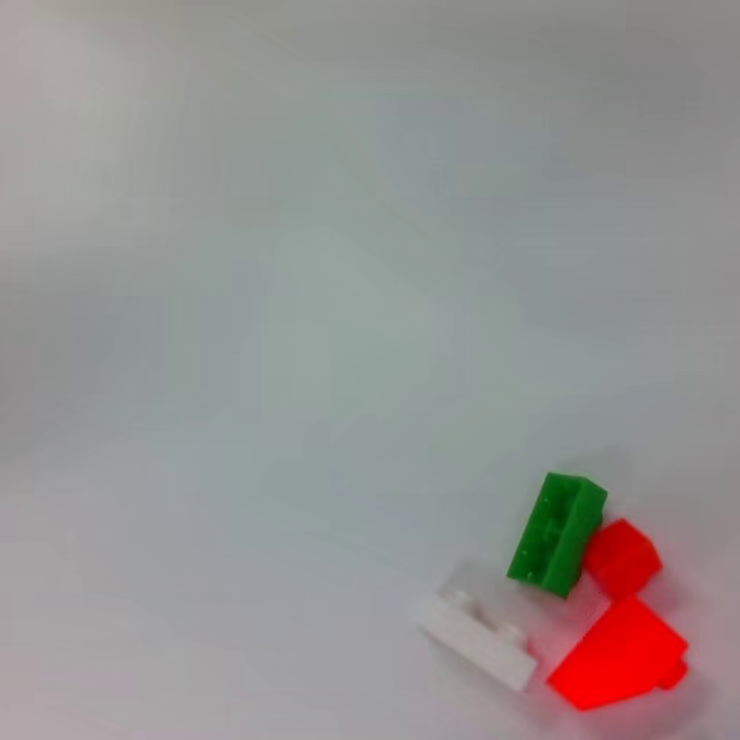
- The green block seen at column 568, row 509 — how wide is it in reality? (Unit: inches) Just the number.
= 0.6
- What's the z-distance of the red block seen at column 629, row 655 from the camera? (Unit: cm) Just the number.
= 24.3
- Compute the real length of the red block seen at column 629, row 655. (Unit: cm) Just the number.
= 3.0
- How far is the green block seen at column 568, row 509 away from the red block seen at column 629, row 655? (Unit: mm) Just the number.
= 40
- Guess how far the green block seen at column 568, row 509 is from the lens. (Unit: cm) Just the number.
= 25.4
